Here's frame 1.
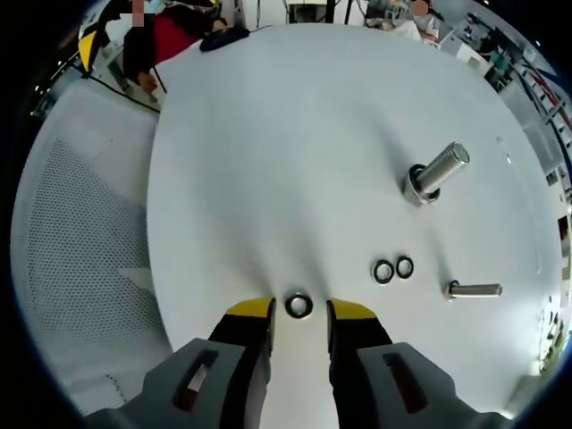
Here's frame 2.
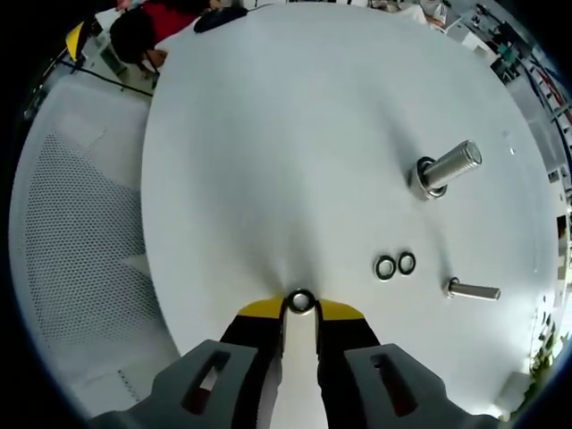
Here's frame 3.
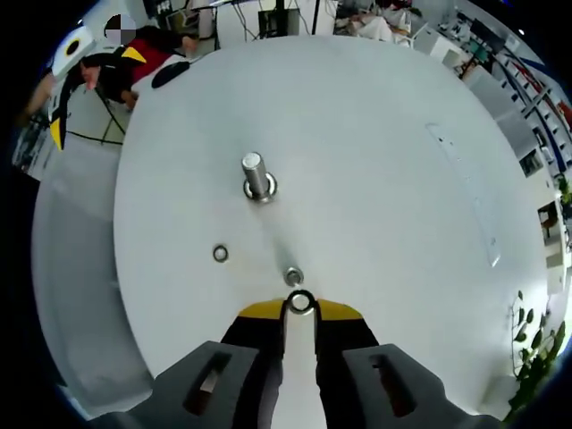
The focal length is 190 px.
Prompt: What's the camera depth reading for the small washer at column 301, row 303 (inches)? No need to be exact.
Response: 5

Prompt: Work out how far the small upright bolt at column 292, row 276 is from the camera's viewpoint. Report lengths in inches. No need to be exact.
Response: 7

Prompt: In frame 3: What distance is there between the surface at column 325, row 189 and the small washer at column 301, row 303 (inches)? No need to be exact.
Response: 5

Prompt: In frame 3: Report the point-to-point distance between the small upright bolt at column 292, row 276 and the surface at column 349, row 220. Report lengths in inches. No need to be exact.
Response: 3

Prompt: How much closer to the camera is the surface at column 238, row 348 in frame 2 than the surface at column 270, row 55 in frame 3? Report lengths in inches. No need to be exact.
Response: 10

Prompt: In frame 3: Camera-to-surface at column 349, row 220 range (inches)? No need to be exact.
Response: 8

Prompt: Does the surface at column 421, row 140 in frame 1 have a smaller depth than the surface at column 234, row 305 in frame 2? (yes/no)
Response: no

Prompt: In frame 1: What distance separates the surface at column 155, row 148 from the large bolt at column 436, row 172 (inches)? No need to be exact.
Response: 11

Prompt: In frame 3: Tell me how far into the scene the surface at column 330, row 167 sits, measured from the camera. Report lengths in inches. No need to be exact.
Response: 9

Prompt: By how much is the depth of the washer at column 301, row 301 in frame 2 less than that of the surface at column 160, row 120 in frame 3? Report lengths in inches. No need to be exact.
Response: 5

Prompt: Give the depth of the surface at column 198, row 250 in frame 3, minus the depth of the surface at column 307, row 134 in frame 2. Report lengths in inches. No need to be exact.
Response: 2

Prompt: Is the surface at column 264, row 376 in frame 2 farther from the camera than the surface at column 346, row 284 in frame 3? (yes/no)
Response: no

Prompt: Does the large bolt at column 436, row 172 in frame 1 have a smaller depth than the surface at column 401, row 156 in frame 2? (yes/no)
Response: yes

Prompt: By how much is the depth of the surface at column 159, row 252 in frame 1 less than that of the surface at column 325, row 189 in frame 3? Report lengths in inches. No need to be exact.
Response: 3

